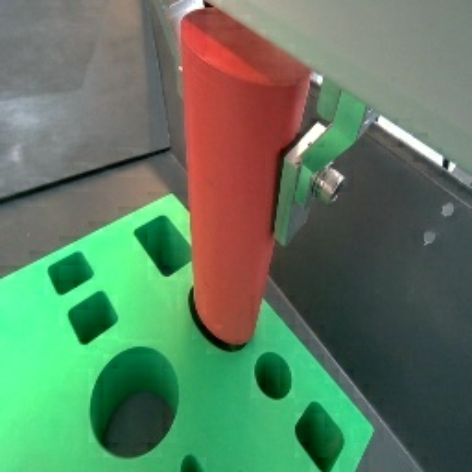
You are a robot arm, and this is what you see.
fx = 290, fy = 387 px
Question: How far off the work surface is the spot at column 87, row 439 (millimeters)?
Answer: approximately 48 millimeters

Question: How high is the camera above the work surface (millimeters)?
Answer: approximately 229 millimeters

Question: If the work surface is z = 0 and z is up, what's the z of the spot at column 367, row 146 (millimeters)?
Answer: approximately 129 millimeters

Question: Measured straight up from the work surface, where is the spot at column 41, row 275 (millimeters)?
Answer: approximately 47 millimeters

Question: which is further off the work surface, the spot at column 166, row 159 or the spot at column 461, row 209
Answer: the spot at column 461, row 209

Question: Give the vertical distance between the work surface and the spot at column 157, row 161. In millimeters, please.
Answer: approximately 0 millimeters

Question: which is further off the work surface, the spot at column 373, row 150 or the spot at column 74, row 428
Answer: the spot at column 373, row 150

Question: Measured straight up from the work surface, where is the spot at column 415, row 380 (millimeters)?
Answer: approximately 38 millimeters

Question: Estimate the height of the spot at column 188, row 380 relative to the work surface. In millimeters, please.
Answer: approximately 48 millimeters

